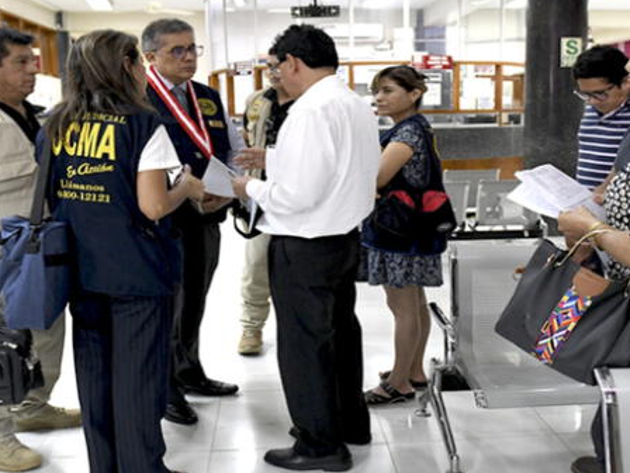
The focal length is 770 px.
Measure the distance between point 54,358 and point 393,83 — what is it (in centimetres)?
171

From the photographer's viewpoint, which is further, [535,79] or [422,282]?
[535,79]

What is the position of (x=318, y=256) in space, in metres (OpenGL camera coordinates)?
(0.01, -0.07, -2.49)

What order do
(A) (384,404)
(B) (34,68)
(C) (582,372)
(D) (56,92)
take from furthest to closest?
(D) (56,92) > (A) (384,404) > (B) (34,68) > (C) (582,372)

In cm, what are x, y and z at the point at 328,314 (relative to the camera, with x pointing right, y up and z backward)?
(5, -26, -256)

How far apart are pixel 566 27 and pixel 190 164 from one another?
4509 millimetres

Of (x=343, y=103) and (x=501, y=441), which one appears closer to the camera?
(x=343, y=103)

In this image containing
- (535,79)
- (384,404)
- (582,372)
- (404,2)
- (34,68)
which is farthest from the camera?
(404,2)

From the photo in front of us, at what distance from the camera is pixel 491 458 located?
2764 mm

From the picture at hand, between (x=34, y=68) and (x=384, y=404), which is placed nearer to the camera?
(x=34, y=68)

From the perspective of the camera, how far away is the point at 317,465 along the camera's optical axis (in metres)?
2.68

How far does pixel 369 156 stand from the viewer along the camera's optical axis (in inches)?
98.9

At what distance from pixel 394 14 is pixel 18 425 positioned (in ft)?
39.8

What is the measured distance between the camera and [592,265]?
68.5 inches

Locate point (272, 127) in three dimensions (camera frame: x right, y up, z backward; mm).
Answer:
(-210, 536, -3802)

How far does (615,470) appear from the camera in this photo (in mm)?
1366

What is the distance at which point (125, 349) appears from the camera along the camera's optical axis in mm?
2323

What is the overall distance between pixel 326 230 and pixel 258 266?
5.84 ft

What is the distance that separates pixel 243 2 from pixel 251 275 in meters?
10.9

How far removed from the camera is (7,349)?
7.82ft

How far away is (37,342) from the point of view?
297 cm

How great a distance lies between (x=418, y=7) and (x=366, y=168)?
12707mm

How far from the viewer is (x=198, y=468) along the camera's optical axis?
9.12ft
